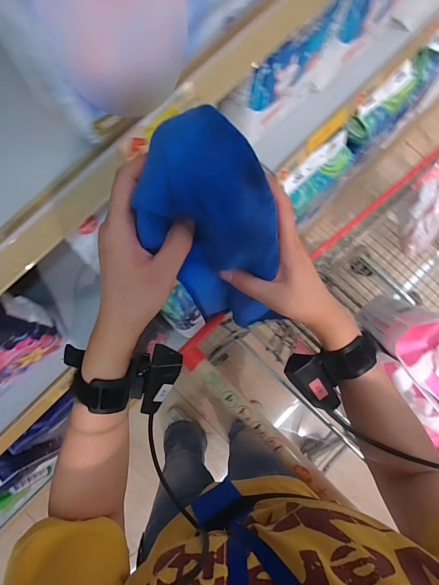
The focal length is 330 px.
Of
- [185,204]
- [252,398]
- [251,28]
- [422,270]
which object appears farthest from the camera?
[252,398]

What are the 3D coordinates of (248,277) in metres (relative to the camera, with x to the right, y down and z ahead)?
(0.028, -0.012, 0.317)

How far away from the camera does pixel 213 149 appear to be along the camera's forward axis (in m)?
0.22

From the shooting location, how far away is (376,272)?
3.343 feet

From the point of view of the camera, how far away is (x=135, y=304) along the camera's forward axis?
251mm

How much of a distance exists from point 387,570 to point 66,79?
47.1 cm

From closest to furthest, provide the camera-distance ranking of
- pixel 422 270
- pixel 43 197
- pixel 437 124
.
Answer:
pixel 43 197 → pixel 422 270 → pixel 437 124

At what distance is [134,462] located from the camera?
4.207 ft

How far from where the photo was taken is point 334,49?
86.0 centimetres

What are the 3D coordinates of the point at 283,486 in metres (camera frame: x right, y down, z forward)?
(0.098, 0.296, 0.467)

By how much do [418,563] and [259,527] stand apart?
130mm

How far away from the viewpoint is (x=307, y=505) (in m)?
0.28

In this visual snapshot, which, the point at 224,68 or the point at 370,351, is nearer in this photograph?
the point at 370,351

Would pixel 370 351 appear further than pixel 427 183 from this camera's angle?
No

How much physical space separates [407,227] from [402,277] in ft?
0.49

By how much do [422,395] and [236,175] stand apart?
1.764 ft

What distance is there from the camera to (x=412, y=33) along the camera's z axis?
0.99 meters

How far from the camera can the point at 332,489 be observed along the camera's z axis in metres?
0.40

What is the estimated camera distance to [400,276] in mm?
985

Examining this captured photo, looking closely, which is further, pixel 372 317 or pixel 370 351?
pixel 372 317

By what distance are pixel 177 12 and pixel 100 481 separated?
453 millimetres

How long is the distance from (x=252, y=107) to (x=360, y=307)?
0.60 metres

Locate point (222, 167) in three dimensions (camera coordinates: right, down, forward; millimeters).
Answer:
(2, -78, 224)
